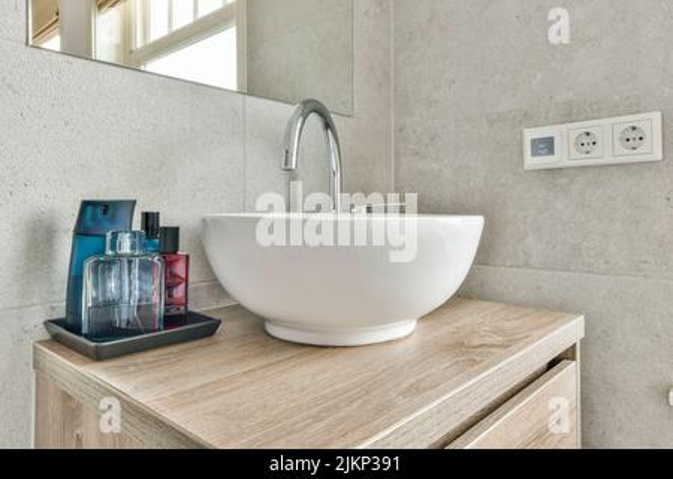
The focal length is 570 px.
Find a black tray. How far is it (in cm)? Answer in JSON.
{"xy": [138, 342], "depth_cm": 66.2}
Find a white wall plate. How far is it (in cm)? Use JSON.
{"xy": [595, 142], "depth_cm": 89.2}
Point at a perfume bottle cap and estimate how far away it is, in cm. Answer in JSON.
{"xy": [103, 217], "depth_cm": 69.8}
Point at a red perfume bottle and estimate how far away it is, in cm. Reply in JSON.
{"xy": [175, 273], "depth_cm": 76.4}
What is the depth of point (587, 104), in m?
0.910
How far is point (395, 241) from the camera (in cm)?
63.8
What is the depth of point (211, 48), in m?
0.900
